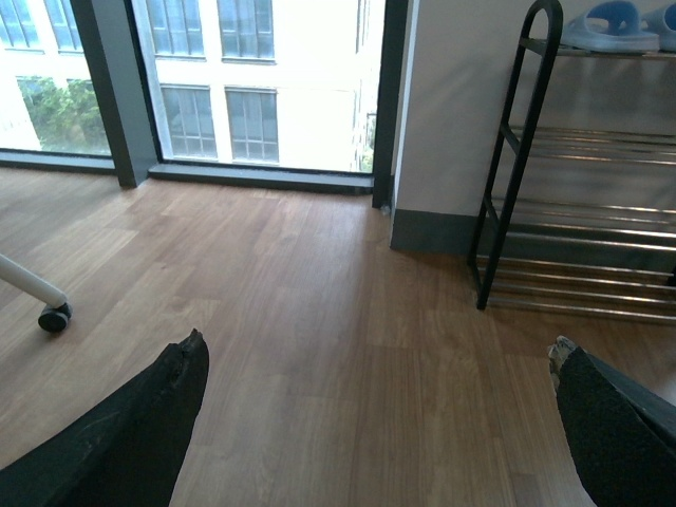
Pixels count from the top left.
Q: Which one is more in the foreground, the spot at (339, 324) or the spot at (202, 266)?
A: the spot at (339, 324)
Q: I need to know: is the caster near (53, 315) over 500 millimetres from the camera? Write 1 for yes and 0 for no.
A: 1
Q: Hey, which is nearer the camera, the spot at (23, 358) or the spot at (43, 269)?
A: the spot at (23, 358)
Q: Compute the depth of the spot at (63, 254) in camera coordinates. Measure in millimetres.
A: 1090 millimetres
